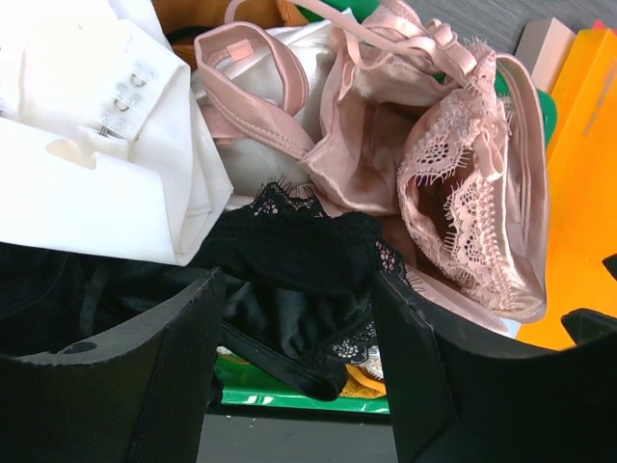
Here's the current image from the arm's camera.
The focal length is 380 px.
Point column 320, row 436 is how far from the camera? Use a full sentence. From the viewpoint of this photo, point column 320, row 436 is 34.3 cm away.
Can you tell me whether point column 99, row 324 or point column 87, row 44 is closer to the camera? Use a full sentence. For point column 99, row 324 versus point column 87, row 44, closer to the camera is point column 87, row 44.
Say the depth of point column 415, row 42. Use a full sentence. The estimated depth of point column 415, row 42 from the camera is 16.3 cm.
